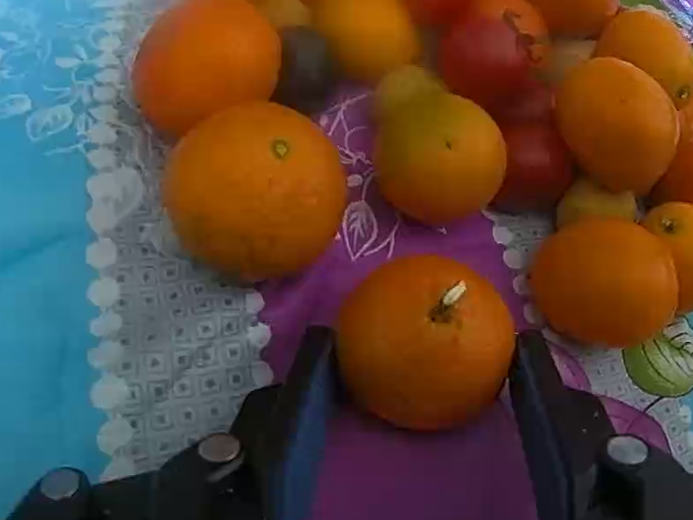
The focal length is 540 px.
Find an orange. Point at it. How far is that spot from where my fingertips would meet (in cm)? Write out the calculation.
Where the fingertips would meet: at (413, 357), depth ≈ 13.1 cm
Orange: at (425, 335), depth ≈ 10.1 cm
Ahead = object depth − fingertip depth = 10.1 − 13.1 = -3.0 cm
Right of the fingertips ≈ 0.2 cm
Down from the fingertips ≈ -1.2 cm
Total distance = √(ahead² + right² + down²) = √((-3.0)² + 0.2² + (-1.2)²) = 3.2 cm
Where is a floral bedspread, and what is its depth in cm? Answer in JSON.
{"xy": [15, 315], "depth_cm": 9.0}
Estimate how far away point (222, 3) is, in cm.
12.8
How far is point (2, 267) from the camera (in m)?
0.09
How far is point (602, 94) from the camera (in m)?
0.14
